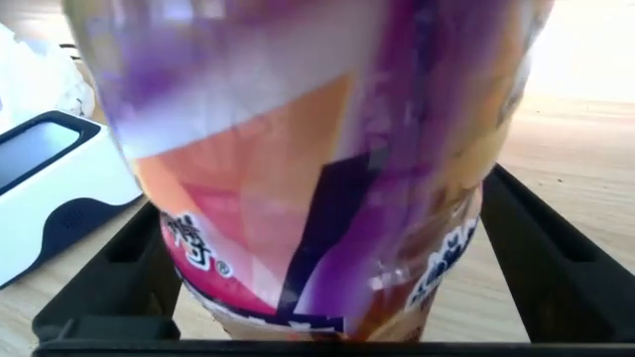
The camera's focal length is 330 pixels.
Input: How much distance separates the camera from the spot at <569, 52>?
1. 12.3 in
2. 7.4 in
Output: 1
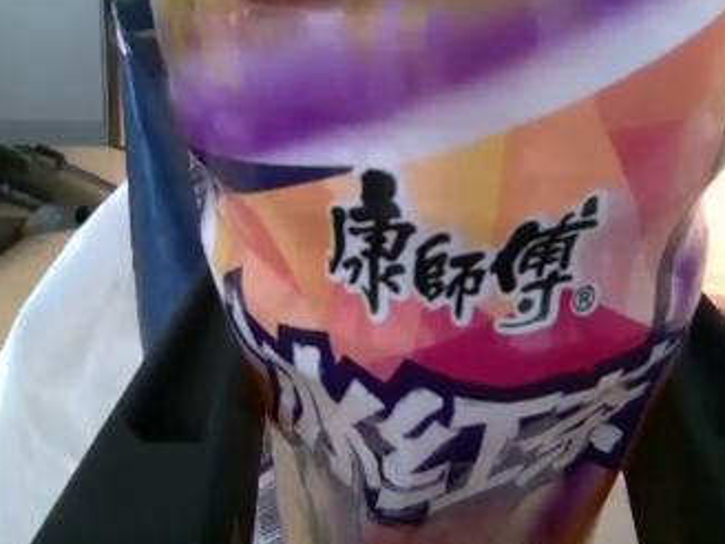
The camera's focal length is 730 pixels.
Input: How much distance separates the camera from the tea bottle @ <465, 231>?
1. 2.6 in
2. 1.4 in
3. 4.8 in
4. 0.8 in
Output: 1
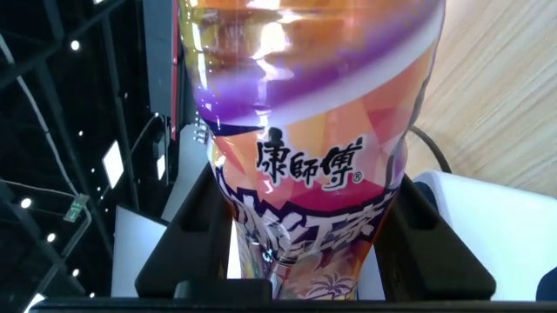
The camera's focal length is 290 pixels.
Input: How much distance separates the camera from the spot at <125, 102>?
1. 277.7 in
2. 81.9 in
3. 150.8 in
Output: 3
